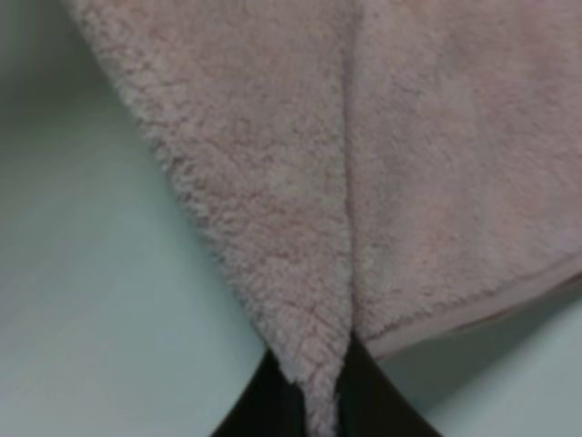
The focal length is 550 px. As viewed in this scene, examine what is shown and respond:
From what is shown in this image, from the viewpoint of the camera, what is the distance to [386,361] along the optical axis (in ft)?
0.71

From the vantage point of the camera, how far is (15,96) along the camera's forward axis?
0.733ft

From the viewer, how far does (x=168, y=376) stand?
216 mm

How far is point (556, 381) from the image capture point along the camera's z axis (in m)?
0.22

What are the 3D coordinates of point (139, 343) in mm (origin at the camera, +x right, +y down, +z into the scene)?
(-60, 48, 217)

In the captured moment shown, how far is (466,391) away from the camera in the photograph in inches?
8.54

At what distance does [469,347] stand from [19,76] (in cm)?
20.9

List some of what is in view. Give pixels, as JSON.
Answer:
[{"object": "fluffy cloth", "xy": [300, 209]}]

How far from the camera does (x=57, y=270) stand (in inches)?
8.62

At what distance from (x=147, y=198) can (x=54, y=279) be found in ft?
0.16

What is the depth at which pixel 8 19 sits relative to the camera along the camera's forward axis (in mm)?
226

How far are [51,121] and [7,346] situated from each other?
8.9cm

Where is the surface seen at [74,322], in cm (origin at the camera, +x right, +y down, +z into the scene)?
(-8.5, 4.0, 21.7)

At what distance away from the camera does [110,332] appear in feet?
0.71
